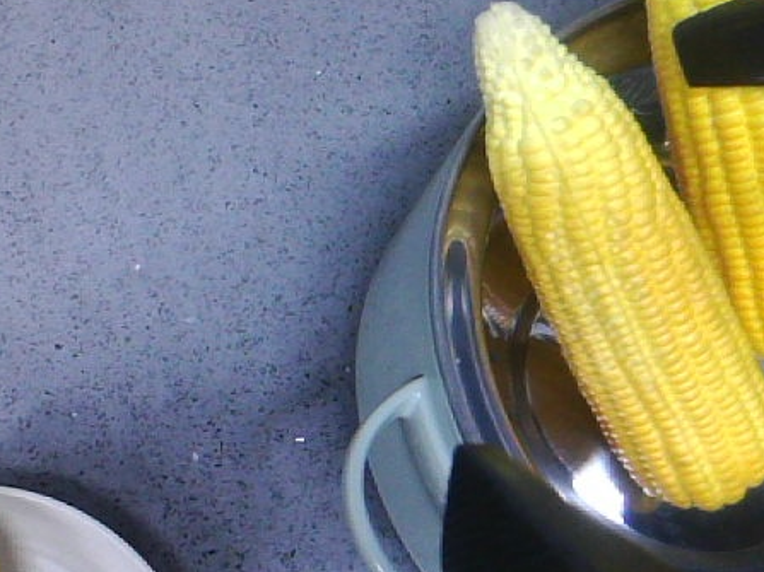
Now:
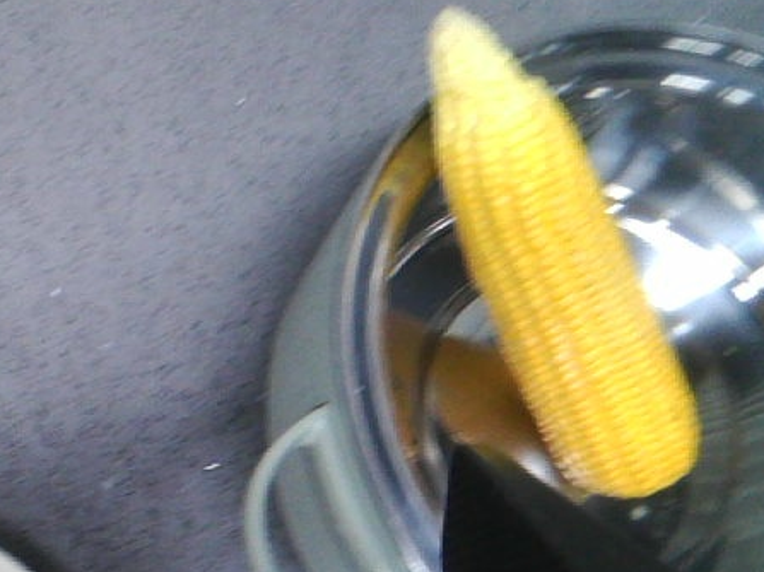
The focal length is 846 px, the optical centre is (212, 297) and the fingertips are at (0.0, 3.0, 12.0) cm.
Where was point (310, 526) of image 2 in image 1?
[408, 499]
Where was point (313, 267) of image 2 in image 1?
[401, 239]
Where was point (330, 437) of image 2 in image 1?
[428, 409]
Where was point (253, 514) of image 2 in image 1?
[351, 490]
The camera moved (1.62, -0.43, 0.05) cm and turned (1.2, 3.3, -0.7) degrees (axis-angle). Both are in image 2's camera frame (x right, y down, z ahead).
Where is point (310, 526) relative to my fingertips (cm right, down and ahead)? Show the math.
Match in image 1: (408, 499)
Lens distortion: small
Without the rotation = (408, 499) rotated by (-1.2, -3.3, 0.7) degrees = (356, 517)
Shift in x = 356 - 310 = 46 px
Pixels from centre = 356 - 212 = 144 px
Depth = (focal length * move right - pixels from centre * move ahead) / shift = (846 * 1.62 - 144 * 0.05) / 46 = (1370.52 - 7.2) / 46 = 1363.32 / 46 = 29.6 cm
Right of the camera = (x - centre x) * depth / focal length = (310 - 212) * 29.6 / 846 = 3.4 cm
Down from the camera = (y - centre y) * depth / focal length = (526 - 297) * 29.6 / 846 = 8.0 cm
From the fingertips = (right, down, depth) - fingertips = (3.4, 8.0, 29.6) - (0.0, 3.0, 12.0) = (3.4, 5.0, 17.6) cm
Between the fingers? no
